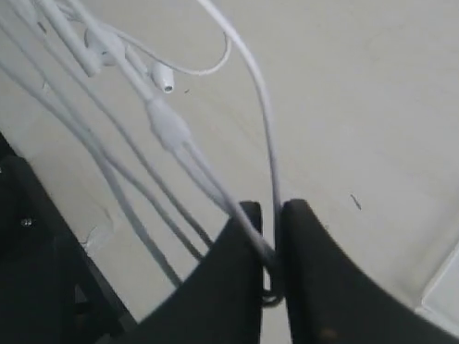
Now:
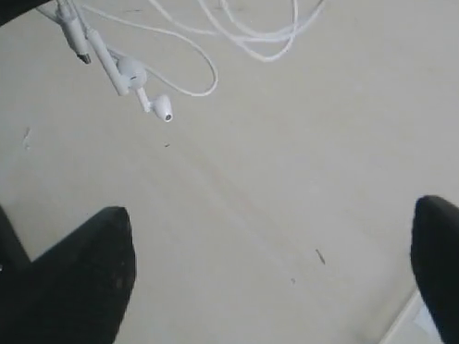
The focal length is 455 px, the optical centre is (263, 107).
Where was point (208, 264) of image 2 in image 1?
hidden
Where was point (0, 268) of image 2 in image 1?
[29, 222]
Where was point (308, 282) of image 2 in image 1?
[344, 228]
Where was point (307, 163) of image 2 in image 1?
[338, 101]
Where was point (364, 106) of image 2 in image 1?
[401, 34]
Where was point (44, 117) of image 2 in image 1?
[59, 67]
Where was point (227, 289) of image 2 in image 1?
hidden
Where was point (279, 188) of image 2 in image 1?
[308, 130]
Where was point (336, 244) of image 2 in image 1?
[373, 187]
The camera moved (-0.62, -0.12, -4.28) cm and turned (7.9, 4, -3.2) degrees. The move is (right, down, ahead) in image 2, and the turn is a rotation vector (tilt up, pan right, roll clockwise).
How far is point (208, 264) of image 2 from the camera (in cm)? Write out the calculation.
Same point in image 1: hidden, so can't triangulate
Depth by eye ≈ 44.3 cm
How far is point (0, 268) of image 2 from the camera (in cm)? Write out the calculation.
Same point in image 1: (29, 222)
Lens distortion: small
Corrected for the turn = (29, 222) rotated by (-7.9, -4, 3.2) degrees = (-33, 282)
Parallax in x = -33 - 0 = -33 px
Pixels from centre = -33 - 263 = -296 px
Depth = (focal length * move right - pixels from centre * move ahead) / parallax = (455 * (-0.62) - (-296) * (-4.28)) / (-33) = (-282.1 - 1266.88) / (-33) = -1548.98 / (-33) = 46.9 cm
